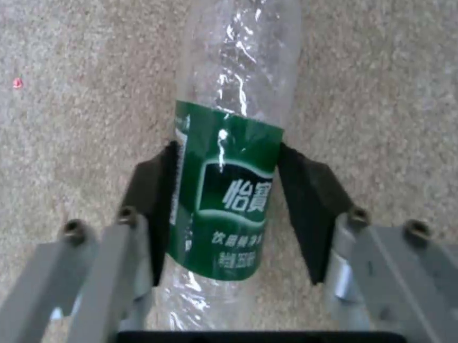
Query: Is the breadth of the green label smaller than 2 centimetres?
Result: No.
